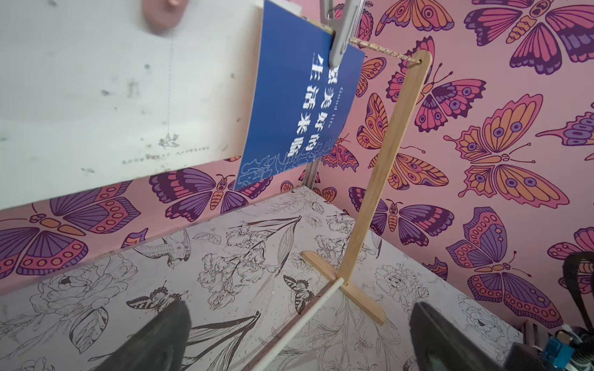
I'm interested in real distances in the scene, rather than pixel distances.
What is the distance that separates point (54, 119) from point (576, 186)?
2.594 ft

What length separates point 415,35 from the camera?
24.60 inches

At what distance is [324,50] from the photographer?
16.7 cm

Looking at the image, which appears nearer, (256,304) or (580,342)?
(580,342)

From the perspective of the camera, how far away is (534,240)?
55.0 cm

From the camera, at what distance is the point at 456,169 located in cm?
62.9

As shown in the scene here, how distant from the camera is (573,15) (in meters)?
0.437

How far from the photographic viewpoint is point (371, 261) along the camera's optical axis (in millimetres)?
647

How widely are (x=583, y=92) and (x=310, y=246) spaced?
0.649 metres

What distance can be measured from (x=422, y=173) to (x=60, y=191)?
752 millimetres

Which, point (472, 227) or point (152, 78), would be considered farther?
point (472, 227)

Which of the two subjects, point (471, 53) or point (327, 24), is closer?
point (327, 24)

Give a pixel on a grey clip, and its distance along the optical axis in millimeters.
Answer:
[343,34], 167 millimeters

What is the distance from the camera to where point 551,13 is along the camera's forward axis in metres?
0.455

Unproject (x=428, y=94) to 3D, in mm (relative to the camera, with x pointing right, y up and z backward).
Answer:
(358, 234, -635)

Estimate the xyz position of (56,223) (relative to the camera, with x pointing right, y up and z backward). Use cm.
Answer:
(-41.0, -6.1, -41.6)

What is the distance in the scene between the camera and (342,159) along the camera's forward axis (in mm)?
848

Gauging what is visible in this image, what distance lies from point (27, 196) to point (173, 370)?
0.278 ft
